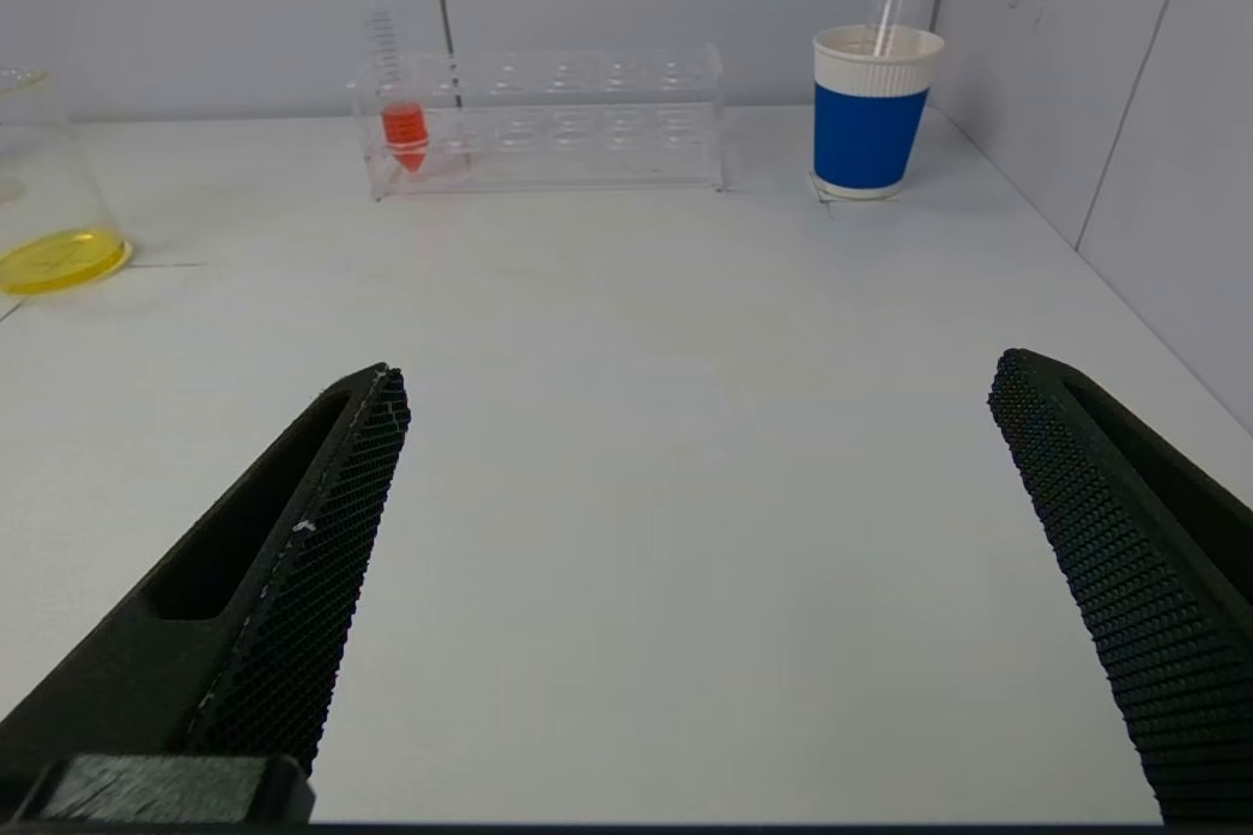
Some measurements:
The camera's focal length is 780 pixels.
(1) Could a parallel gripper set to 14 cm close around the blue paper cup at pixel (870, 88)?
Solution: Yes.
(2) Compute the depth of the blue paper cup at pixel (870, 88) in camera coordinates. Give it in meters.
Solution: The camera is 0.45 m from the blue paper cup at pixel (870, 88).
